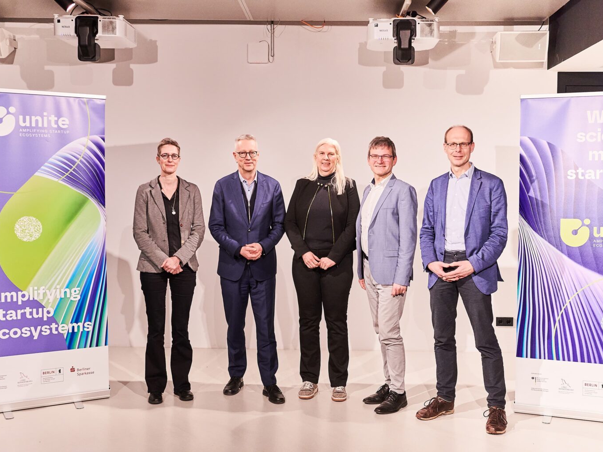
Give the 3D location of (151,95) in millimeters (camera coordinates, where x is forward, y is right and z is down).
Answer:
(4952, -1407, -1224)

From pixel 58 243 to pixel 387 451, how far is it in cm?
242

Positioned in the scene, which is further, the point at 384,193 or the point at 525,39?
the point at 525,39

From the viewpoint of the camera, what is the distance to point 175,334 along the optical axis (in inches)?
140

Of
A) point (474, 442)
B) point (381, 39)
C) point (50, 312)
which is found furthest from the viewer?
point (381, 39)

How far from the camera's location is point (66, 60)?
494 cm

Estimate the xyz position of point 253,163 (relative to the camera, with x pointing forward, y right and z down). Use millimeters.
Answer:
(3562, -325, -426)

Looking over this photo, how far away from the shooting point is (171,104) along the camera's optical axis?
195 inches

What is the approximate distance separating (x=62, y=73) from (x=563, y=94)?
14.0ft

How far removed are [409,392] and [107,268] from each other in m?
3.08

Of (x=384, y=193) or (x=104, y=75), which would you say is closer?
(x=384, y=193)

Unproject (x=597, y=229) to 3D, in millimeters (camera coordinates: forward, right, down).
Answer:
(3224, 1842, 23)

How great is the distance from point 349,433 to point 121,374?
2.01m

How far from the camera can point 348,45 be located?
192 inches

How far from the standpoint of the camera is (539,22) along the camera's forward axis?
15.6 feet

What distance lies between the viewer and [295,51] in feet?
16.0

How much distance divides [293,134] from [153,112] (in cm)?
133

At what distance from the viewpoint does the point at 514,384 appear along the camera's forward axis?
393cm

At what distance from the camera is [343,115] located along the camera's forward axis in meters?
4.90

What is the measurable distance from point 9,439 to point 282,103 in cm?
337

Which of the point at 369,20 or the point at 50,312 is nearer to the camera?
the point at 50,312

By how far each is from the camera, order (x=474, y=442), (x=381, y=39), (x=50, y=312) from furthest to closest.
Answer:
1. (x=381, y=39)
2. (x=50, y=312)
3. (x=474, y=442)

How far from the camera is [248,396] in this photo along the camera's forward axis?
365cm
